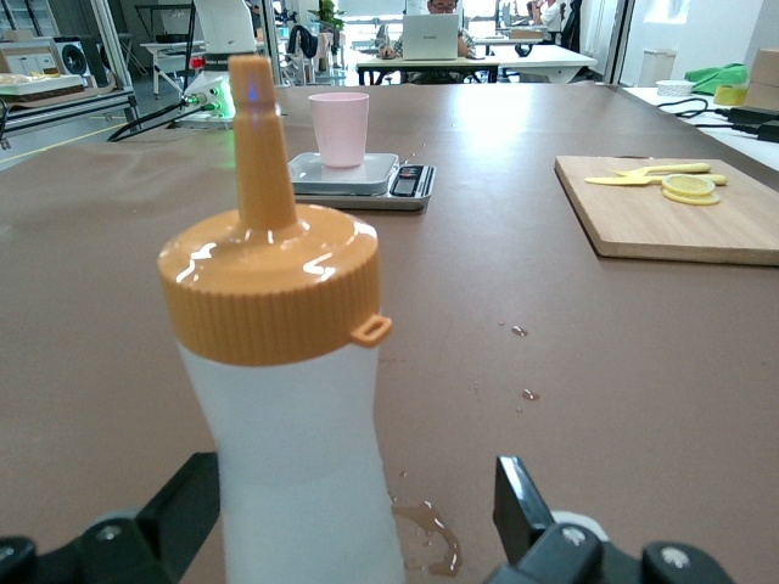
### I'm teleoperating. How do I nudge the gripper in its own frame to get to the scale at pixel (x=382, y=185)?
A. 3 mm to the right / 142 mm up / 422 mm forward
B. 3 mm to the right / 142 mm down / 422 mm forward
A. 3 mm to the right / 142 mm up / 422 mm forward

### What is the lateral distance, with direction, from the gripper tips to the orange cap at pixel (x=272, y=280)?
14 mm to the left.

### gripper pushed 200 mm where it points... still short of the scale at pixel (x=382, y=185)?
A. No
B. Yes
B. Yes

